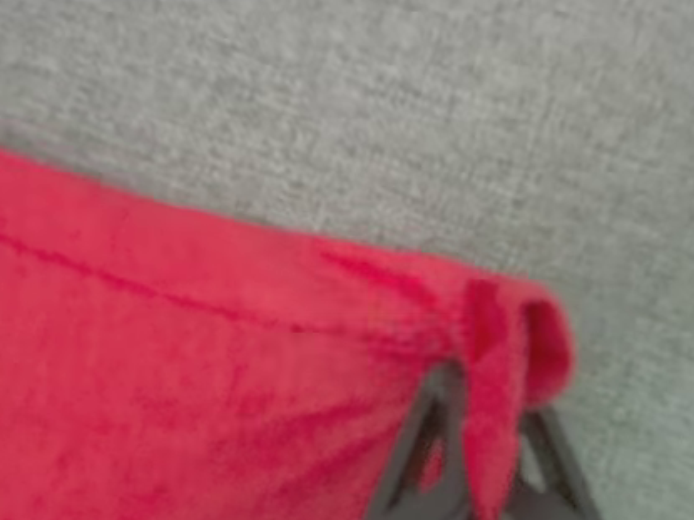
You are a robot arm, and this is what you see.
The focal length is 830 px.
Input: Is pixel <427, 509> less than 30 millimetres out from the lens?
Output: Nope.
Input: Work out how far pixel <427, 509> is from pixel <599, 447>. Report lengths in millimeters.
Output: 38 millimetres.
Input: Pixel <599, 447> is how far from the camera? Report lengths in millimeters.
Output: 104 millimetres.
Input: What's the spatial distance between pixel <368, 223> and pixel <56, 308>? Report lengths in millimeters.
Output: 40 millimetres.
